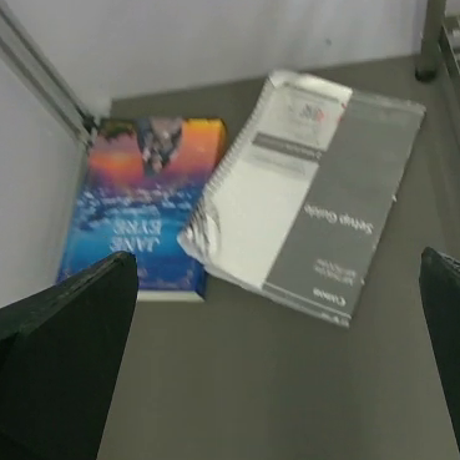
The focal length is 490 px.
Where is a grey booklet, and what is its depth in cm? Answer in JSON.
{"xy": [287, 222], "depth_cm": 49.3}
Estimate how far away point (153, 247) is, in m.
0.49
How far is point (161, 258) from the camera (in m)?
0.48
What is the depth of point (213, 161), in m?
0.53
